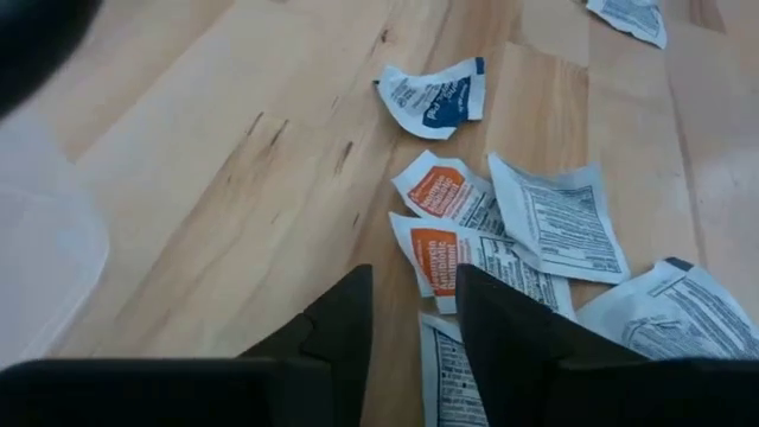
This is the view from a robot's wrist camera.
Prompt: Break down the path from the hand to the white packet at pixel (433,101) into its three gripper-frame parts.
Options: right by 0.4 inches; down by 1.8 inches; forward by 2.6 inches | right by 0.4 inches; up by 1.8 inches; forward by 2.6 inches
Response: right by 0.4 inches; up by 1.8 inches; forward by 2.6 inches

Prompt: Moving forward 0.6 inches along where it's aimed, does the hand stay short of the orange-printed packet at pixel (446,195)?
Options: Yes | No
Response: Yes

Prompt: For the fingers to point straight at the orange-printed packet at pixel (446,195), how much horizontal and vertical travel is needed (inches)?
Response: Right by 0.5 inches; up by 0.6 inches.

